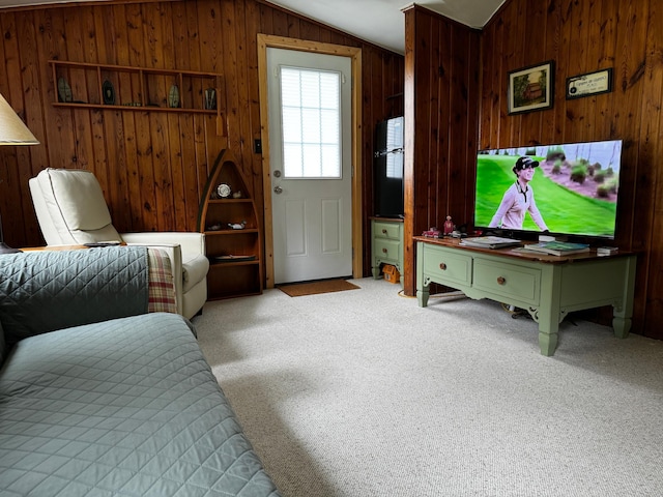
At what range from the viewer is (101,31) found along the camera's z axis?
10.6 ft

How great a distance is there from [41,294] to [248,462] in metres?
1.17

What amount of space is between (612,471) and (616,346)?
1.29 meters

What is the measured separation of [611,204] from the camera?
95.3 inches

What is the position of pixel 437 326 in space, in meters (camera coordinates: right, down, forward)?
(0.69, 0.51, 2.83)

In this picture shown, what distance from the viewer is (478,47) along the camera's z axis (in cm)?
354

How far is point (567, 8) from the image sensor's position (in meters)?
2.85

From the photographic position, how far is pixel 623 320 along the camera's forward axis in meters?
2.54

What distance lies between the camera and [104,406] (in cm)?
100

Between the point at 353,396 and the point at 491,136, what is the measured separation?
252 centimetres

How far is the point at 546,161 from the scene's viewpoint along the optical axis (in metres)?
2.70

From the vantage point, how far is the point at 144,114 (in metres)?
3.42

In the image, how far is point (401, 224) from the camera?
12.4 feet

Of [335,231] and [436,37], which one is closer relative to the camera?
[436,37]

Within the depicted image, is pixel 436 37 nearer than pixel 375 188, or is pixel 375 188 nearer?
pixel 436 37

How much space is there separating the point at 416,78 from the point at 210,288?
238 centimetres

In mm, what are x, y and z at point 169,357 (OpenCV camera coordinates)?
(-472, 318, 1271)

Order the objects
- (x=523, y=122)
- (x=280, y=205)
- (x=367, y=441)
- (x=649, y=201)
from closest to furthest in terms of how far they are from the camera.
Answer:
(x=367, y=441) → (x=649, y=201) → (x=523, y=122) → (x=280, y=205)

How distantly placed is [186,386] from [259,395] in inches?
34.0

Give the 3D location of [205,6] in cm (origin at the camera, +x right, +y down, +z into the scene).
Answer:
(-101, -195, 351)

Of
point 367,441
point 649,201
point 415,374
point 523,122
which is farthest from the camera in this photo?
point 523,122

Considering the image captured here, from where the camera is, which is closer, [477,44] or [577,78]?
[577,78]

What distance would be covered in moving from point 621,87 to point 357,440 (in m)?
2.54
